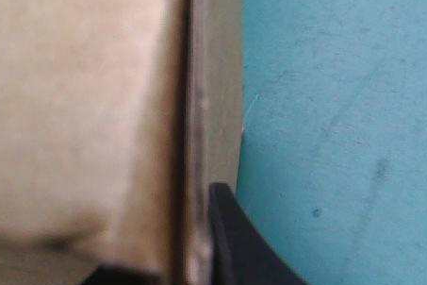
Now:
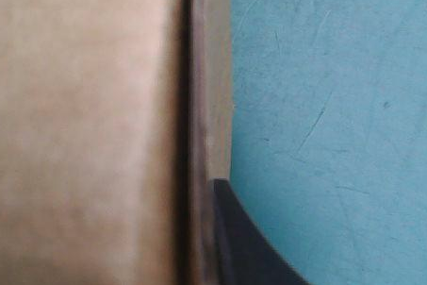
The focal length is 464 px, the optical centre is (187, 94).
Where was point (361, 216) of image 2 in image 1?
out of view
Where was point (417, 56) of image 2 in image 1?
[357, 152]
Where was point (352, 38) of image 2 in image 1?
[281, 128]
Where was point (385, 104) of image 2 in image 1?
[317, 210]
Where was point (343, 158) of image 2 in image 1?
hidden
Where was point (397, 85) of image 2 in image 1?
[332, 187]
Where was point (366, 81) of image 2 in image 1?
[295, 181]
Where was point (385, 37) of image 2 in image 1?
[319, 128]
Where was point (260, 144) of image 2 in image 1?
hidden
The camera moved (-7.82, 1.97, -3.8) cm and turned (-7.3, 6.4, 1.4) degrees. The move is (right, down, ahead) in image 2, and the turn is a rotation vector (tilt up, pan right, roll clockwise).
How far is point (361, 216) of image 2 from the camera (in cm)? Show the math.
In image 1: out of view, so can't triangulate
Estimated depth: about 26.3 cm
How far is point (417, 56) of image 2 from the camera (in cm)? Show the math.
In image 1: (357, 152)
Lens distortion: small
With the camera's turn undone = (357, 152) rotated by (7.3, -6.4, -1.4) degrees = (300, 88)
Shift in x = 300 - 417 = -117 px
Pixels from centre = 300 - 187 = 113 px
Depth = (focal length * move right - pixels from centre * move ahead) / shift = (464 * (-7.82) - 113 * (-3.8)) / (-117) = (-3628.48 - (-429.4)) / (-117) = -3199.08 / (-117) = 27.3 cm
